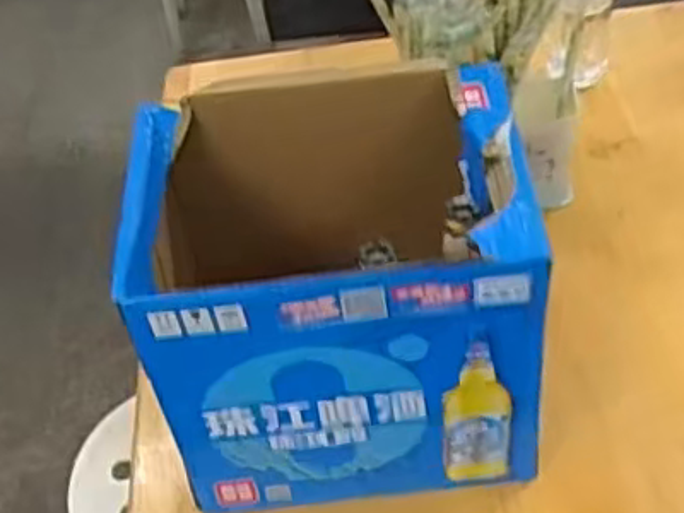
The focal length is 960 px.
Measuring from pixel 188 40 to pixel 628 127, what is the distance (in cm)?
168.4

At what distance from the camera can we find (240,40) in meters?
2.611

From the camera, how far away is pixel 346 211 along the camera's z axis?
84.4 cm

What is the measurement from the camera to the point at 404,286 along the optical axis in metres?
0.656

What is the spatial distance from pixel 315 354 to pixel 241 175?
0.202 meters

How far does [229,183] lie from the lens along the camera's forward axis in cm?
83.2

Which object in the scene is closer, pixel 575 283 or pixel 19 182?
pixel 575 283

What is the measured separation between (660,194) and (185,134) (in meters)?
0.537

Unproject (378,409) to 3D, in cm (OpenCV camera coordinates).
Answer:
(2.9, 11.9, 75.2)

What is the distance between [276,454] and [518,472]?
209 millimetres

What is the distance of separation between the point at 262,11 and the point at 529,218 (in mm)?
1942

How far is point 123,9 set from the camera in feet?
7.827

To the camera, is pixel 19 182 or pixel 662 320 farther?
pixel 19 182

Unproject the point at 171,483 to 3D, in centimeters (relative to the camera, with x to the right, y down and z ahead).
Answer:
(-15.2, 20.3, 87.1)

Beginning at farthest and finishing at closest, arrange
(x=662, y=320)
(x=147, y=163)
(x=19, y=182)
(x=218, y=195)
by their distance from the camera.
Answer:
(x=19, y=182) > (x=662, y=320) > (x=218, y=195) > (x=147, y=163)

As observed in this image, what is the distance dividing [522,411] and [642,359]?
0.209 metres

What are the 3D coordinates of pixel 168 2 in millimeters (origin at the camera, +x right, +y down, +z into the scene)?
(-435, -637, 2427)

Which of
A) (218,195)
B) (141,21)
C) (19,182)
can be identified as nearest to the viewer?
(218,195)

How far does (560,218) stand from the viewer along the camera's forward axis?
1050 millimetres

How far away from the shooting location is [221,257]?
2.789 ft

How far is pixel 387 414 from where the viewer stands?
0.755 m

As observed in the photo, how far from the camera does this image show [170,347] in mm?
687

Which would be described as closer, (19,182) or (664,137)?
(664,137)
